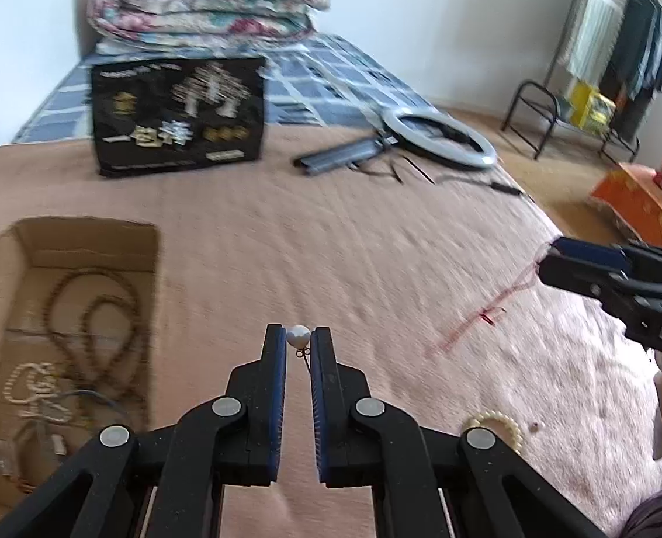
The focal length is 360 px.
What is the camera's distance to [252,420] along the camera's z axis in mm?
78

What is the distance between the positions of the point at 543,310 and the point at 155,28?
1137 millimetres

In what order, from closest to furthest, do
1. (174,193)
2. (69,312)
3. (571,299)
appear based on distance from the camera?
(69,312), (174,193), (571,299)

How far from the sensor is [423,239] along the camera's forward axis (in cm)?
45.2

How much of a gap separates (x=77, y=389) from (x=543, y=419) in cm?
42.8

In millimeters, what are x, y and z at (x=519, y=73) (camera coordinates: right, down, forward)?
(1252, -1216, 1838)

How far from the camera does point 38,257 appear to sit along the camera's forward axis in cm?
27.0

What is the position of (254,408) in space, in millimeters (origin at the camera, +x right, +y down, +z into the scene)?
(-18, 34, 81)

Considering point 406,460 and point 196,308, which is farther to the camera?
point 196,308

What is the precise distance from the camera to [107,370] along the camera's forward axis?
0.24 meters

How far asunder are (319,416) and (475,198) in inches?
21.92

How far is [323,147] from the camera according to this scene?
1.803 ft

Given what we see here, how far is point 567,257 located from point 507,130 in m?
2.17

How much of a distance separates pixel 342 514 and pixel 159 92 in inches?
18.69

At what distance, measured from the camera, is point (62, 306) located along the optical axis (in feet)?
0.85

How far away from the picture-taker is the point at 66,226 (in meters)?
0.26

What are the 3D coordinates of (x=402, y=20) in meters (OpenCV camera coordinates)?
(0.383, -1.205, 1.445)

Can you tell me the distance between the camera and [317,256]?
0.39 metres

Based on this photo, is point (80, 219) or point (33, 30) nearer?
point (80, 219)

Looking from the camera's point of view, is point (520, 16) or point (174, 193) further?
point (520, 16)

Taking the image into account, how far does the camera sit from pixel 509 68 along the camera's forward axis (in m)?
1.79

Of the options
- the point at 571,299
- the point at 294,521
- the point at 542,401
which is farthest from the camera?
the point at 571,299

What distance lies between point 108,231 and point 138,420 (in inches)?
6.55
